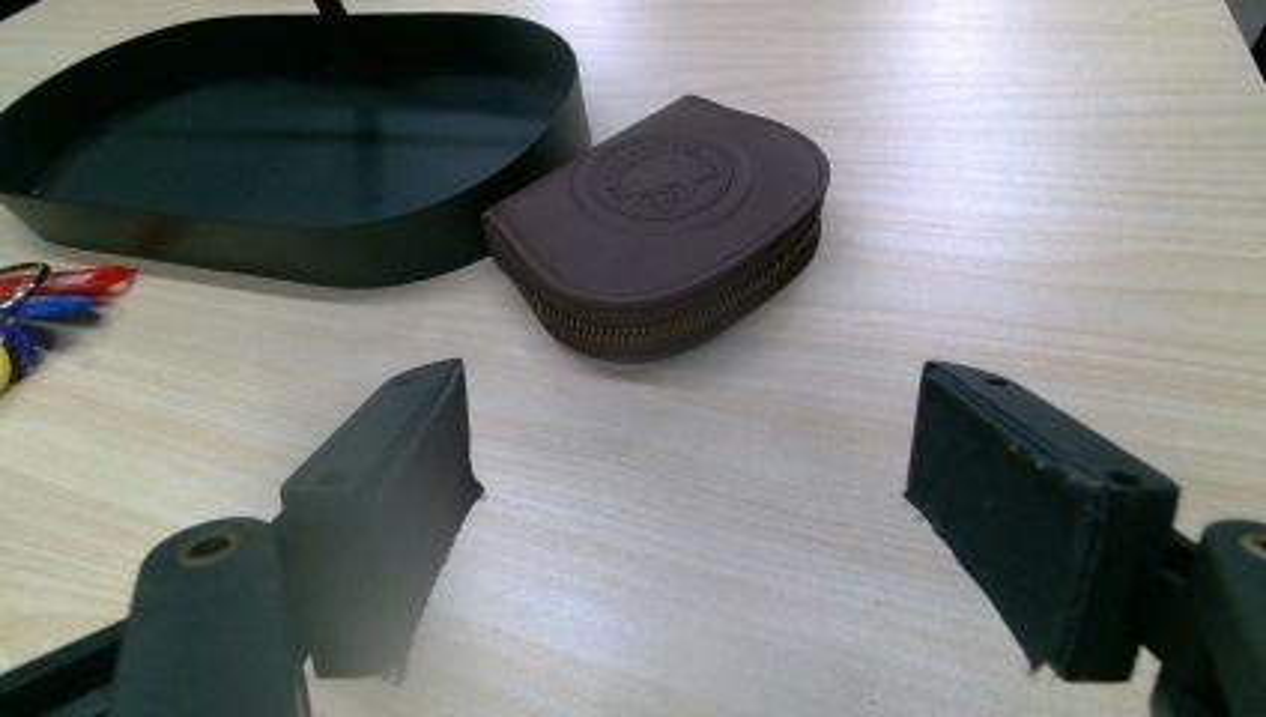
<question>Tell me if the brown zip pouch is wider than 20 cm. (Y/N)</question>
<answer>N</answer>
